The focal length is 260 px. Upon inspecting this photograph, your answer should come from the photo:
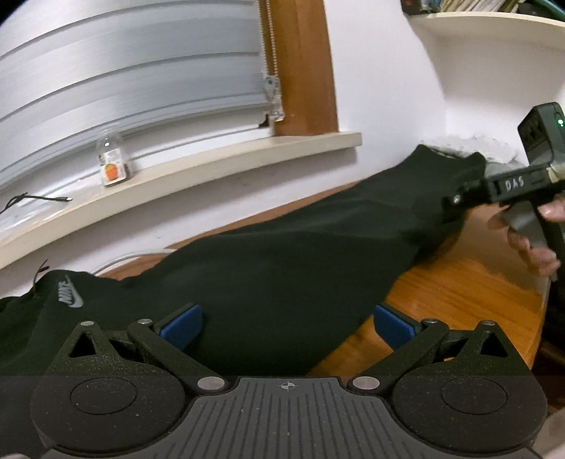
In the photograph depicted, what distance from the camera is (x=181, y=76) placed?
1.172 ft

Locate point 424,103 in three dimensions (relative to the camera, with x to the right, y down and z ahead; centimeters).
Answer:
(41.6, -42.0, 65.0)

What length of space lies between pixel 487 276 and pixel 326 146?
1.100 feet

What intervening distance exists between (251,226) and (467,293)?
0.896ft

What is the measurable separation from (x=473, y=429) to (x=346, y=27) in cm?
64.3

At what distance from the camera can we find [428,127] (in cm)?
69.3

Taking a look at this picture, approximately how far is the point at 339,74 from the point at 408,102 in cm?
27.2

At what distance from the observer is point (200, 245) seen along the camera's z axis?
277mm

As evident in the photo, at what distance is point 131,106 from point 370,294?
0.429 meters

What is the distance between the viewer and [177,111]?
37.6cm

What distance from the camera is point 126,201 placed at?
0.937 ft

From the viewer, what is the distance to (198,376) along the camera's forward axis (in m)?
0.060

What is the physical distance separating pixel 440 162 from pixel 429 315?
0.492m

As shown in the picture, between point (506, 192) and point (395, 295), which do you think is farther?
point (395, 295)

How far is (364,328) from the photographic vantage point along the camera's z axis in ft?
0.658

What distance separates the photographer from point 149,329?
0.298ft

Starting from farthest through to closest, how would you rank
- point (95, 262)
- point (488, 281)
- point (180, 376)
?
point (95, 262)
point (488, 281)
point (180, 376)

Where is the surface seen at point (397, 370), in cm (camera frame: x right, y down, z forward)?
(3.1, 3.7, 6.4)

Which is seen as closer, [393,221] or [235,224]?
[393,221]

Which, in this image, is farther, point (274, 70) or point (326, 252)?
point (274, 70)

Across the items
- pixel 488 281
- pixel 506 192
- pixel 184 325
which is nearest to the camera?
pixel 184 325

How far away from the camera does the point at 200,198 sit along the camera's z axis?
0.387 meters

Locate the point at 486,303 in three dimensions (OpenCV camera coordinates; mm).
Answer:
(188, 59, 193)
